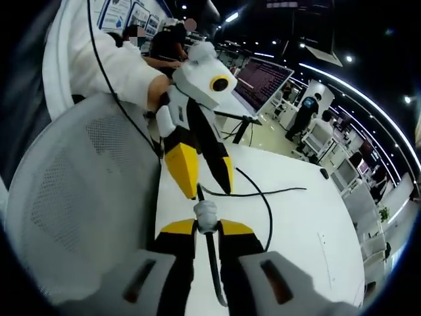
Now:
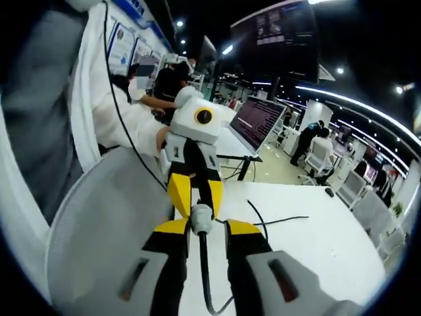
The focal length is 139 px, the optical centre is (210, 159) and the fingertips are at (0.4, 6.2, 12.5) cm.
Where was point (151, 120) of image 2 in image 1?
[143, 63]
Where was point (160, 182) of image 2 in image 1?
[144, 135]
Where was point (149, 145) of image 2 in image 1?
[138, 93]
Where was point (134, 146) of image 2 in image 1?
[114, 92]
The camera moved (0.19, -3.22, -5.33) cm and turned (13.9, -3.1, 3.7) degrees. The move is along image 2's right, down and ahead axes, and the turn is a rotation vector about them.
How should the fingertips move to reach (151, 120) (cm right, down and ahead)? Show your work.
Same point in image 1: (143, 63)
Lens distortion: too large to triangulate
Depth ≈ 26.7 cm
Right of the camera ≈ -12.5 cm
Down from the camera ≈ -8.3 cm
Offset = (right, down, depth) − fingertips = (-12.5, -8.3, 26.7) − (0.4, 6.2, 12.5) = (-12.9, -14.5, 14.2) cm
Between the fingers? no
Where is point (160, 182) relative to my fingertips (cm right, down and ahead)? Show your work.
Same point in image 1: (144, 135)
Lens distortion: small
Corrected for the turn = (144, 135) rotated by (-13.9, 3.1, -3.7) degrees = (153, 173)
Shift in y = 173 − 182 = -9 px, too small to triangulate
Depth ≈ 35.3 cm
Right of the camera ≈ -13.6 cm
Down from the camera ≈ 6.1 cm
Offset = (right, down, depth) − fingertips = (-13.6, 6.1, 35.3) − (0.4, 6.2, 12.5) = (-14.0, -0.1, 22.8) cm
Between the fingers? no
